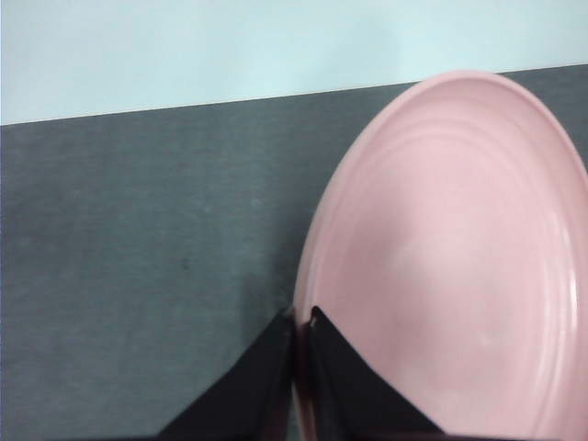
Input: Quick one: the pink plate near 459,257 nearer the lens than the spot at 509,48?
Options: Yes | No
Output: Yes
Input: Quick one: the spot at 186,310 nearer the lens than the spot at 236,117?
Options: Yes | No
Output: Yes
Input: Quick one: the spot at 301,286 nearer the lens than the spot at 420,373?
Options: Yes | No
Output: Yes
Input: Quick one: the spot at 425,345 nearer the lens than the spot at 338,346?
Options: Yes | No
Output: No
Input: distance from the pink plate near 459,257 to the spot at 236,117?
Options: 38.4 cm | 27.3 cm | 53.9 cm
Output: 53.9 cm
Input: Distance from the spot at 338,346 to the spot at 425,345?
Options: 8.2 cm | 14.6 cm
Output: 8.2 cm
